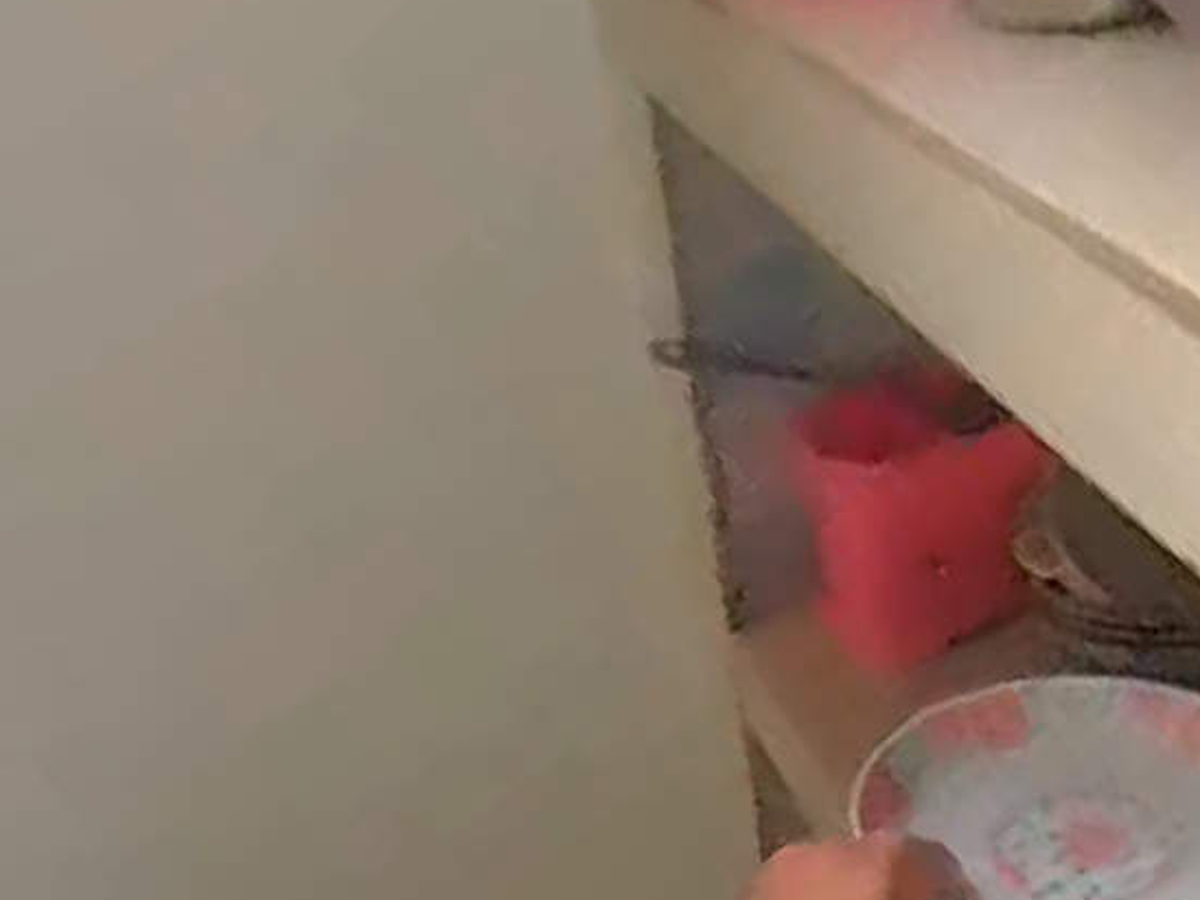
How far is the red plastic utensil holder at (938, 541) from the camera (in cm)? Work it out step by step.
Edges: (913, 370), (913, 670)
True size ~ 17.1 cm
Apparent size = 670 - 370 = 300 px
Focal length ~ 1640 px
Depth = focal length * true size / apparent size = 1640 * 17.1 / 300 = 93.5 cm
